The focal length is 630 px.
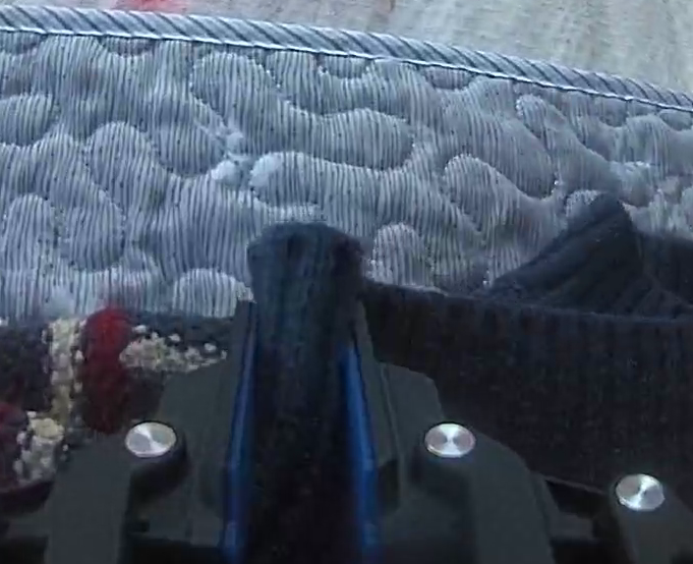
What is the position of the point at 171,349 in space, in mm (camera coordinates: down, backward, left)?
(15, -133, 38)

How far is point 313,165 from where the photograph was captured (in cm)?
17.3

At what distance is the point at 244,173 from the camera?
0.553ft

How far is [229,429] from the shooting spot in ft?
0.288

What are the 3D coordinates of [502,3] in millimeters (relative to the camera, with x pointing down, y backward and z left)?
(-101, -211, -60)

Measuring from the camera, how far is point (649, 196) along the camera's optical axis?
0.658 feet

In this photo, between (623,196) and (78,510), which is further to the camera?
(623,196)

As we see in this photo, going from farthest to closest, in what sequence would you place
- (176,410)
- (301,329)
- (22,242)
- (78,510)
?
1. (22,242)
2. (301,329)
3. (176,410)
4. (78,510)

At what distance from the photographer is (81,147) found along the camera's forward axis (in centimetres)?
16.0

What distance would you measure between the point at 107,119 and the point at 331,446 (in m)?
0.112

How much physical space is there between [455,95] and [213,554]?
0.523 ft

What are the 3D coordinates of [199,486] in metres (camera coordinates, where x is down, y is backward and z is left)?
(0.027, -0.077, 0.018)

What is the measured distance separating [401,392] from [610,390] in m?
0.063

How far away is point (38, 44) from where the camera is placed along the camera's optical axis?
16.3 centimetres

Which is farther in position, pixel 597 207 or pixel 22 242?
pixel 597 207

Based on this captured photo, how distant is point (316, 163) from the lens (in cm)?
17.3

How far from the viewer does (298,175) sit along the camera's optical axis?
0.562ft

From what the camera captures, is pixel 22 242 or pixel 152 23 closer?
pixel 22 242

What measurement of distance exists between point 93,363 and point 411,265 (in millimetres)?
88

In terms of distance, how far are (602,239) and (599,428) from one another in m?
0.068

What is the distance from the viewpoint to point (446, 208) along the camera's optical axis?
0.585 ft

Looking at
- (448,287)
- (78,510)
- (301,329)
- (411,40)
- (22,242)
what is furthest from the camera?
(411,40)

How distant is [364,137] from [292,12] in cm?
5.1
